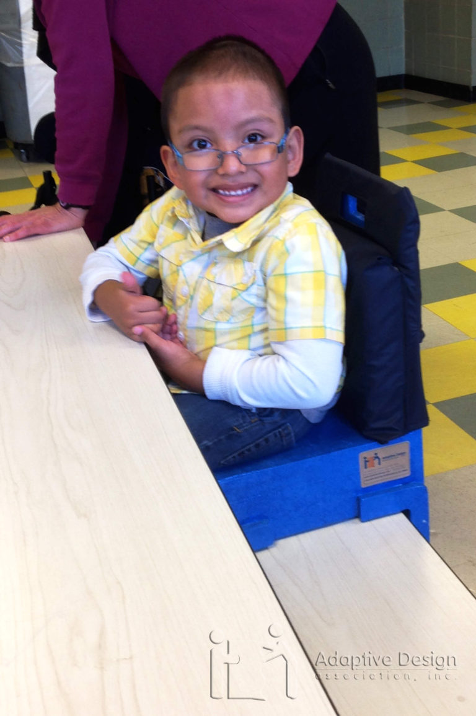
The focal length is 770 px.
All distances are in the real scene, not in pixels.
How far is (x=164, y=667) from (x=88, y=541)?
149 millimetres

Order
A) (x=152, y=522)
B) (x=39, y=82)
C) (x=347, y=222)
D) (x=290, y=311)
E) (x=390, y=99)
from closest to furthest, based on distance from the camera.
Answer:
(x=152, y=522), (x=290, y=311), (x=347, y=222), (x=39, y=82), (x=390, y=99)

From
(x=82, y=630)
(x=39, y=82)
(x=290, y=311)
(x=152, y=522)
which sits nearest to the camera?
(x=82, y=630)

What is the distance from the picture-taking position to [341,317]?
1.05 meters

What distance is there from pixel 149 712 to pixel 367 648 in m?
0.67

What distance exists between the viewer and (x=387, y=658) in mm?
1046

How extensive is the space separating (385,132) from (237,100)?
410 centimetres

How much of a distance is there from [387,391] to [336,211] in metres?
0.31

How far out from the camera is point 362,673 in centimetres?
104

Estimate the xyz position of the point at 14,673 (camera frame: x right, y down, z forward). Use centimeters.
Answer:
(-15, 21, 50)

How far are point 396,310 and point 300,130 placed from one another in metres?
0.32

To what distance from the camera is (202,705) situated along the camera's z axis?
0.47 m

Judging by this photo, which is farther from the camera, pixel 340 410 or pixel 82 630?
pixel 340 410

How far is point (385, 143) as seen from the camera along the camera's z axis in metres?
4.64

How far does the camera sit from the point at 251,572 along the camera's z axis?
570 mm

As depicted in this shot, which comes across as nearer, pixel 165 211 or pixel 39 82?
pixel 165 211

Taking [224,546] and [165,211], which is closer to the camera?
[224,546]

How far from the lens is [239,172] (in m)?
1.08

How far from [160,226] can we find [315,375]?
409 millimetres

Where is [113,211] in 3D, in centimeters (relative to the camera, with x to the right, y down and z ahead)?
(-28, -33, 176)

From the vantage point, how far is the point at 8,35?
441 cm

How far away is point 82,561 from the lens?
595mm

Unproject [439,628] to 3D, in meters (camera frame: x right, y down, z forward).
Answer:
(0.28, 0.38, 1.08)
